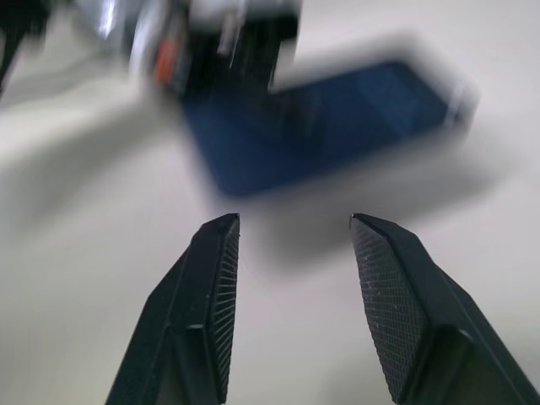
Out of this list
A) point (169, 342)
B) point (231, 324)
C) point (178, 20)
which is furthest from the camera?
point (178, 20)

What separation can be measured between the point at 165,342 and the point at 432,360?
4.8cm

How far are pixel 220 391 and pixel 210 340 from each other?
15 millimetres

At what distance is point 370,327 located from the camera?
0.084 metres

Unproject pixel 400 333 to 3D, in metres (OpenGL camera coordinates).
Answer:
(0.027, -0.026, -0.066)

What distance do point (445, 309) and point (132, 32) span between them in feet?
0.669

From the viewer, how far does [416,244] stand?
7.4 centimetres

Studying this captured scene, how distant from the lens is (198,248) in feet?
0.243

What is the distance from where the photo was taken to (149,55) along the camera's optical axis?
17.9 centimetres

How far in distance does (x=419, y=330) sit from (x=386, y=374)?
2.1 cm

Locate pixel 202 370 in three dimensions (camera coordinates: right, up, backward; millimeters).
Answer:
(-12, -31, -62)

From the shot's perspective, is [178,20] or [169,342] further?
[178,20]

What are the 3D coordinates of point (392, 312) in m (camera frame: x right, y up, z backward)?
(0.027, -0.023, -0.070)

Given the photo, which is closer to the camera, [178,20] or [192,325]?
[192,325]

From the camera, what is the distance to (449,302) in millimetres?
61

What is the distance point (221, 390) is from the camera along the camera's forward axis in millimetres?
67

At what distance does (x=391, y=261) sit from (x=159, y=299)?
4.9cm

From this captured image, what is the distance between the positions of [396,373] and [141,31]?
0.192 metres

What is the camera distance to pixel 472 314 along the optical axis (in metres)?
0.060

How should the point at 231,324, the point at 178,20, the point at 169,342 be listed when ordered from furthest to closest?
the point at 178,20 > the point at 231,324 > the point at 169,342

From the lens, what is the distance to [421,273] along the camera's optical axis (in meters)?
0.066

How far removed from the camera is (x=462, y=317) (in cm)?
5.9
